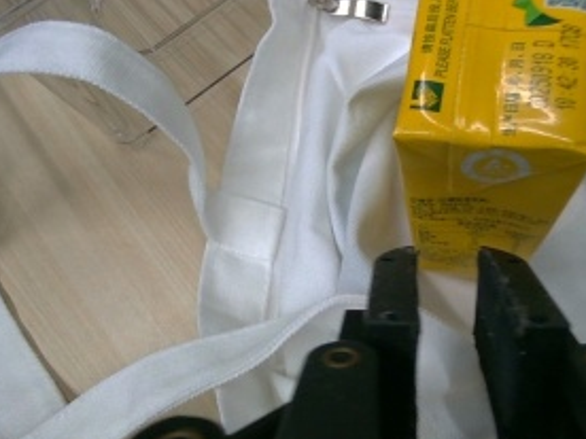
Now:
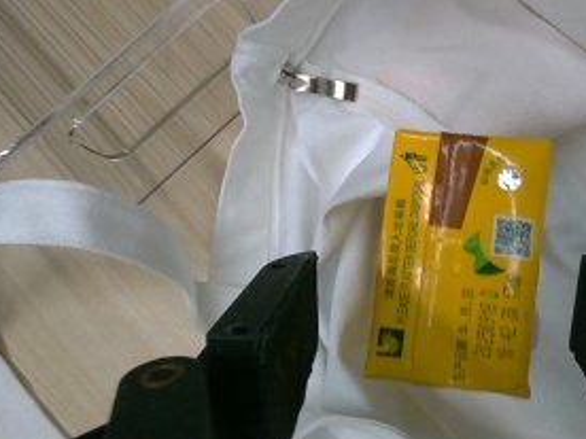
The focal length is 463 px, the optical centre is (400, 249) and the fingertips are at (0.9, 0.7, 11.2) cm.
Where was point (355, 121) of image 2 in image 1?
[384, 36]
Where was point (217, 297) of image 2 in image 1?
[228, 208]
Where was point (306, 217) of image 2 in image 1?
[329, 114]
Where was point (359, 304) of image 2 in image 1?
[383, 196]
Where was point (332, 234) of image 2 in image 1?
[357, 123]
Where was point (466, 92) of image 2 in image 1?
out of view
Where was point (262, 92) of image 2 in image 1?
[292, 4]
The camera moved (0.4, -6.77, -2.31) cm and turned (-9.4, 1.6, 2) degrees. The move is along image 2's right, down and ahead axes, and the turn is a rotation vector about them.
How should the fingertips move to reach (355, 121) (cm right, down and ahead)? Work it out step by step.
Same point in image 1: (384, 36)
Lens distortion: small
Without the rotation = (384, 36) rotated by (9.4, -1.6, -2) degrees = (359, -64)
Parallax in y = -64 − 121 = -185 px
Pixels from centre = -64 − 249 = -313 px
Depth = (focal length × move down − pixels from centre × move ahead) / parallax = (463 × (-6.77) − (-313) × (-2.31)) / (-185) = (-3134.51 − 723.03) / (-185) = -3857.54 / (-185) = 20.9 cm
Right of the camera = (x − centre x) × depth / focal length = (355 − 400) × 20.9 / 463 = -2.0 cm
Down from the camera = (y − centre y) × depth / focal length = (121 − 249) × 20.9 / 463 = -5.8 cm
Offset = (right, down, depth) − fingertips = (-2.0, -5.8, 20.9) − (0.9, 0.7, 11.2) = (-2.9, -6.5, 9.7) cm
Between the fingers? no
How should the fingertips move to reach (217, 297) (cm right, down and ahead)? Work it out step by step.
Same point in image 1: (228, 208)
Lens distortion: small
Without the rotation = (228, 208) rotated by (9.4, -1.6, -2) degrees = (205, 135)
Parallax in y = 135 − 297 = -162 px
Pixels from centre = 135 − 249 = -114 px
Depth = (focal length × move down − pixels from centre × move ahead) / parallax = (463 × (-6.77) − (-114) × (-2.31)) / (-162) = (-3134.51 − 263.34) / (-162) = -3397.85 / (-162) = 21.0 cm
Right of the camera = (x − centre x) × depth / focal length = (217 − 400) × 21.0 / 463 = -8.3 cm
Down from the camera = (y − centre y) × depth / focal length = (297 − 249) × 21.0 / 463 = 2.2 cm
Offset = (right, down, depth) − fingertips = (-8.3, 2.2, 21.0) − (0.9, 0.7, 11.2) = (-9.2, 1.5, 9.8) cm
Between the fingers? no
